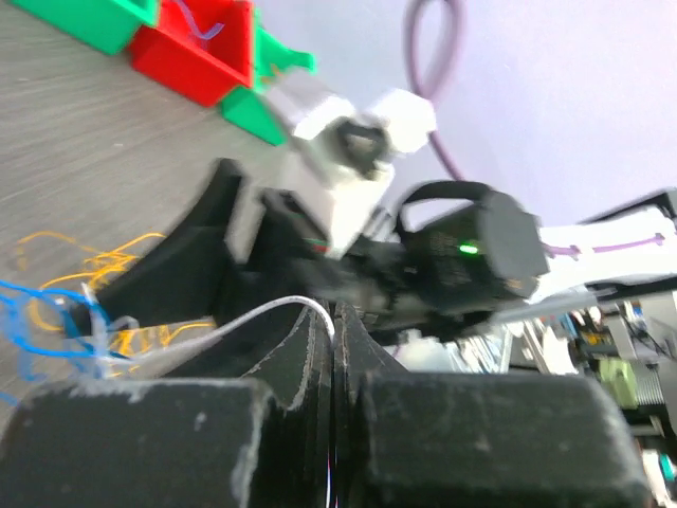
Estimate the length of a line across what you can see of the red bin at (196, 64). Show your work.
Actual size ≈ 13.8 cm
Edge pixels: (130, 53), (253, 53)
Size in pixels = 253 − 130 = 123 px
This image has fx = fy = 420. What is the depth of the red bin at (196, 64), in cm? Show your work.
Distance from the camera = focal length × actual size ÷ size in pixels = 420 × 13.8 ÷ 123 = 47.1 cm
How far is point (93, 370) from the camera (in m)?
0.350
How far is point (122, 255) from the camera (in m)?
0.398
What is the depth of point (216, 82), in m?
0.488
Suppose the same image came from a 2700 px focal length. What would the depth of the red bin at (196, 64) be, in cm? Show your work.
Distance from the camera = focal length × actual size ÷ size in pixels = 2700 × 13.8 ÷ 123 = 302.9 cm
